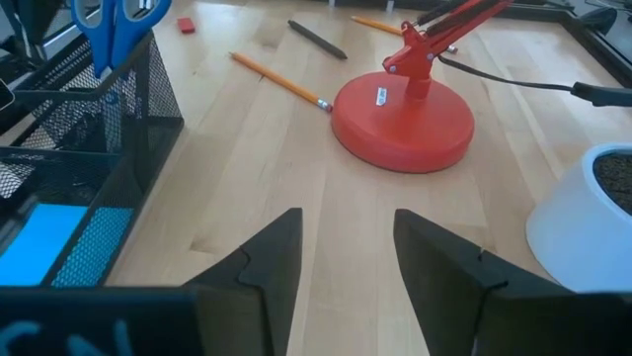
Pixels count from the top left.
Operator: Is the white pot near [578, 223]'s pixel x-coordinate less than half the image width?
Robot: no
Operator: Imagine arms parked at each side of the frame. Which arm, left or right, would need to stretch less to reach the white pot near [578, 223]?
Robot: right
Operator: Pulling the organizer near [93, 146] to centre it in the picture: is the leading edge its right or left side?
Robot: right
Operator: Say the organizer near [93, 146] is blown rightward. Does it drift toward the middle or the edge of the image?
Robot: the middle
